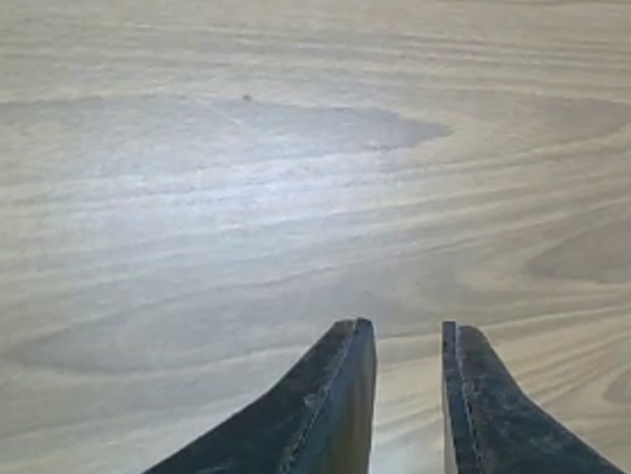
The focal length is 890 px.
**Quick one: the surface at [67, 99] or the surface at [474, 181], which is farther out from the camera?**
surface at [474, 181]

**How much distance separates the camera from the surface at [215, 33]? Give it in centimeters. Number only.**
33.0

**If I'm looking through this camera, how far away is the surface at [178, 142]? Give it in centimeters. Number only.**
32.1

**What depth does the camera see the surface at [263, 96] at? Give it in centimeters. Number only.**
33.7

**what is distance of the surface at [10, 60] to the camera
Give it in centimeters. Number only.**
29.7

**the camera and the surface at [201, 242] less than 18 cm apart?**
no

